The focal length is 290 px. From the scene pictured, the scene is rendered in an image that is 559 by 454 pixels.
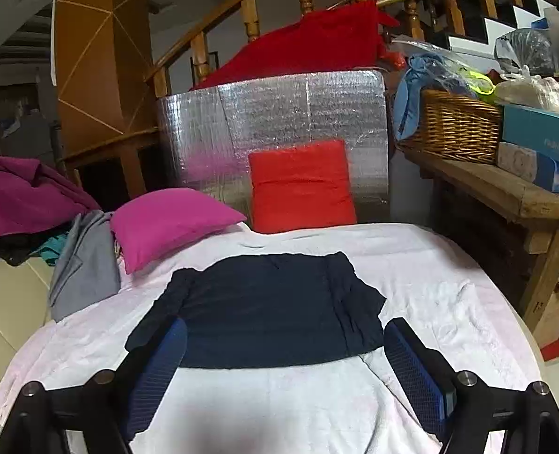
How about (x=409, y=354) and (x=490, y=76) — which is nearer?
(x=409, y=354)

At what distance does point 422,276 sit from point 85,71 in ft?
4.804

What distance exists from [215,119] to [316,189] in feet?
1.782

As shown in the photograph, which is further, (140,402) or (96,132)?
(96,132)

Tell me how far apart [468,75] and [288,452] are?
3.301 ft

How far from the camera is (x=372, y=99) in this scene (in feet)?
3.483

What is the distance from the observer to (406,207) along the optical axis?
127.8 cm

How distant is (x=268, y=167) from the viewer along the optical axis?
1184 mm

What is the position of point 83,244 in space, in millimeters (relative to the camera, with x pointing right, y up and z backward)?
(-679, -54, -826)

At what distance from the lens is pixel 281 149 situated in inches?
47.97

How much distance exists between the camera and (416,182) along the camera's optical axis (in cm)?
122.4

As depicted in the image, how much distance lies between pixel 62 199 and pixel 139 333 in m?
0.683

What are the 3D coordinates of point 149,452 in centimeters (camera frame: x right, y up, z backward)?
(-20.9, -35.3, -31.4)

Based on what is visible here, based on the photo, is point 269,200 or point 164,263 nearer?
point 164,263

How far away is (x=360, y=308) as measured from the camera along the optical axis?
19.50 inches

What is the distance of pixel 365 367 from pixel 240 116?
1.076 m

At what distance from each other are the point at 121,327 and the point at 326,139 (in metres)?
1.040

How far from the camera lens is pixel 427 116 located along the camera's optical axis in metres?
0.744

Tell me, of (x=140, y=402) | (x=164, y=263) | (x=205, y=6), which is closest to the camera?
(x=140, y=402)

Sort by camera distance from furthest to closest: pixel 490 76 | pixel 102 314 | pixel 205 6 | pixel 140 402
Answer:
pixel 205 6
pixel 490 76
pixel 102 314
pixel 140 402

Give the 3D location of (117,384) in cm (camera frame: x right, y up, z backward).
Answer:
(-4.9, -4.7, -6.7)

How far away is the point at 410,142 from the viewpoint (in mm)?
855

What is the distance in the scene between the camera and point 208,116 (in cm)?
117.6
